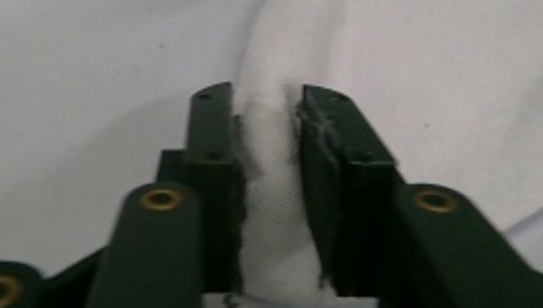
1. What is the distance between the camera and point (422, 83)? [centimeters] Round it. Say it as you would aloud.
Thirteen centimetres
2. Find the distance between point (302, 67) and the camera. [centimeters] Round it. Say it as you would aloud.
Eleven centimetres
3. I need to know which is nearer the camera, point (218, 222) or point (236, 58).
Point (218, 222)
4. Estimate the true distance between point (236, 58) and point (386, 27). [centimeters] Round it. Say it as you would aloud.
Five centimetres
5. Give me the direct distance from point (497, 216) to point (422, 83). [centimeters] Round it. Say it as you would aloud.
Four centimetres
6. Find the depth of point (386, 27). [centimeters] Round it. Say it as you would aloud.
Fourteen centimetres
